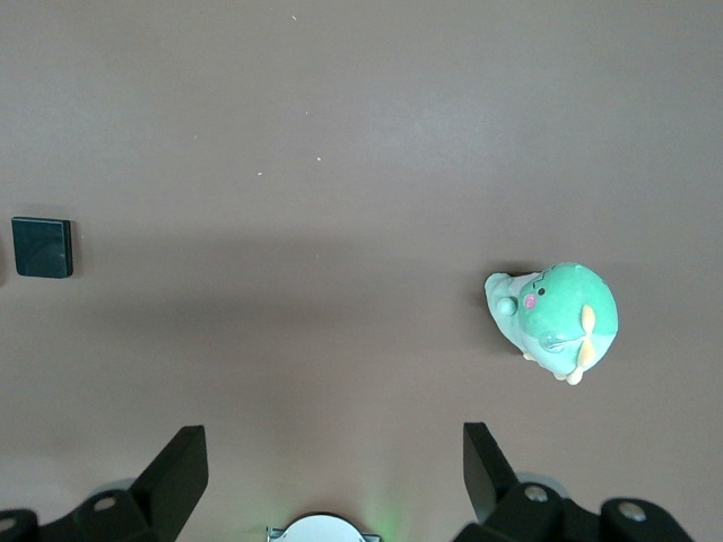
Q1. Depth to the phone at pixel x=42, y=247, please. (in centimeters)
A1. The range from the camera to the phone at pixel x=42, y=247 is 61 centimetres.

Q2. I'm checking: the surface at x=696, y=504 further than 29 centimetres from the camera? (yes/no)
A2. Yes.

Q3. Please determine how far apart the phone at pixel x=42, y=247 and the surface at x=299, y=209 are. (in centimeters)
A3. distance from the phone at pixel x=42, y=247 to the surface at x=299, y=209 is roughly 37 centimetres

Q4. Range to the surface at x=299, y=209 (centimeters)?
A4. The surface at x=299, y=209 is at a depth of 60 centimetres.

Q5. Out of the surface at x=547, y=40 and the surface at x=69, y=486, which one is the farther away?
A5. In terms of distance to the camera, between the surface at x=547, y=40 and the surface at x=69, y=486 the larger belongs to the surface at x=69, y=486.

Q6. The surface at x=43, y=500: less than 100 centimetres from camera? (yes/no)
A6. Yes.

